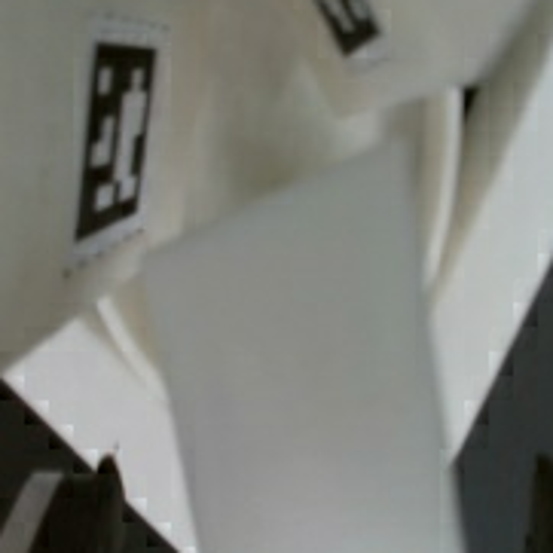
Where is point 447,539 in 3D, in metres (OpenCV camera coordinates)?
(0.024, 0.020, 0.067)

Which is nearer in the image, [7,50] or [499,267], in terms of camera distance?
[7,50]

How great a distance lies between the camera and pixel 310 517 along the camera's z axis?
0.067 metres

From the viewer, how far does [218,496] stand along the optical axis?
6.6 centimetres

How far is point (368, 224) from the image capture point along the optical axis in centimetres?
6.0

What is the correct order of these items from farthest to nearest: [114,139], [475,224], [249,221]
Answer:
[475,224], [114,139], [249,221]

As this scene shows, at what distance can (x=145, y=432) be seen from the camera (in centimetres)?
13.5

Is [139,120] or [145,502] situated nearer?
[139,120]

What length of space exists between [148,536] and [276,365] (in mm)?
130

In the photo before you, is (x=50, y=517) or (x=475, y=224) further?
(x=475, y=224)

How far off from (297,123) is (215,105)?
0.079ft

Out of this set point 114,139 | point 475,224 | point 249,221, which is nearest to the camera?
point 249,221

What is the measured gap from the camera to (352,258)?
0.061 m

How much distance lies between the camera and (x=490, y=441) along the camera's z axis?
166 millimetres

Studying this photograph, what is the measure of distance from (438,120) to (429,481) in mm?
72

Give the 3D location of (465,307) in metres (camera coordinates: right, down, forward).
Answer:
(0.049, 0.004, 0.124)

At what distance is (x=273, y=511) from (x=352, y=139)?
8.7 cm

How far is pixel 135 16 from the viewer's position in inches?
3.51

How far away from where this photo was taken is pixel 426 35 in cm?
6.4

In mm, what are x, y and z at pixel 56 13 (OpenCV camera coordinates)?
(-30, -20, 68)

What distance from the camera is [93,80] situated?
3.12 inches

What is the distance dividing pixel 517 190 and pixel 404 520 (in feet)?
0.242
